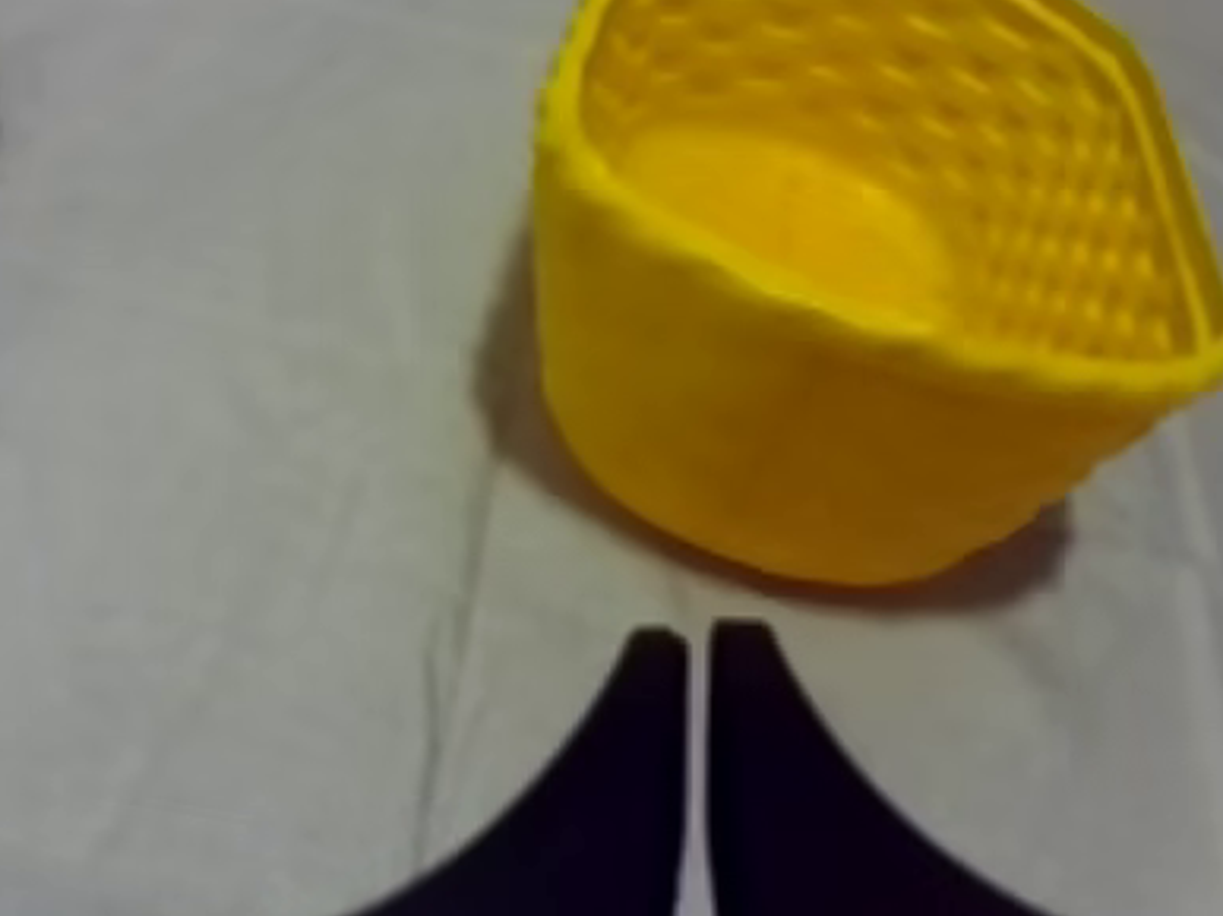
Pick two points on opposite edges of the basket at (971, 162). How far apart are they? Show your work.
Actual size ≈ 15.7 cm
Edges: (540, 113), (1188, 398)
Size in pixels = sqrt((1188 - 540)^2 + (398 - 113)^2) = 708 px
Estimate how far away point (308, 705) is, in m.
0.261
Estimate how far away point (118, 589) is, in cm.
26.3
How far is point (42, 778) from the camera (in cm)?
22.6
